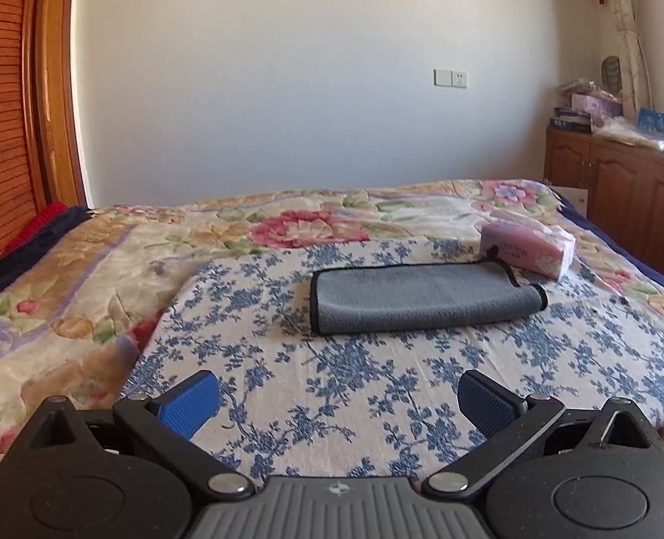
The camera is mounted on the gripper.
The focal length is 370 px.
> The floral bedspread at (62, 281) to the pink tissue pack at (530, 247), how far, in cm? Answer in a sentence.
The segment joining the floral bedspread at (62, 281) and the pink tissue pack at (530, 247) has a length of 80.1 centimetres.
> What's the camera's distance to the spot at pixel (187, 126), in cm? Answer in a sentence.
The depth of the spot at pixel (187, 126) is 158.9 centimetres.
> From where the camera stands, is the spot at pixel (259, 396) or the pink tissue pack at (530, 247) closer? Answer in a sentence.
Of the pink tissue pack at (530, 247) and the spot at pixel (259, 396), the one nearer the lens is the spot at pixel (259, 396).
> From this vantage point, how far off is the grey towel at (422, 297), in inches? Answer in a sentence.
The grey towel at (422, 297) is at a depth of 18.1 inches.
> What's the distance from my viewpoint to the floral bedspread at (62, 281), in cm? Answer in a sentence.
The floral bedspread at (62, 281) lies at roughly 54.5 centimetres from the camera.
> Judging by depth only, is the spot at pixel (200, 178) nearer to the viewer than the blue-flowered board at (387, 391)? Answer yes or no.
No.
